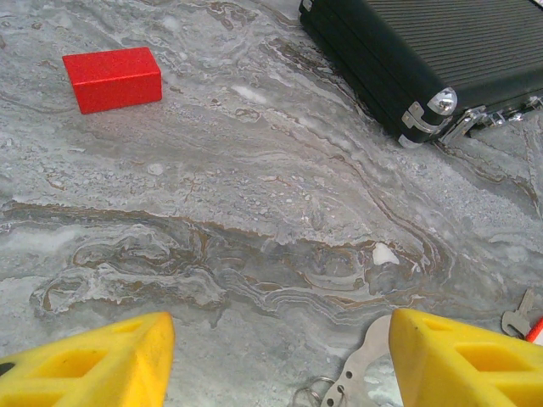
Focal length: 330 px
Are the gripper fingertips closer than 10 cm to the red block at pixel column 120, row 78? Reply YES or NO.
NO
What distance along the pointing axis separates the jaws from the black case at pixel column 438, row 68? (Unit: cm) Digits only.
22.3
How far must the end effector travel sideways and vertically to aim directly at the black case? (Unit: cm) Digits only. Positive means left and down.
(-12.9, -5.6)
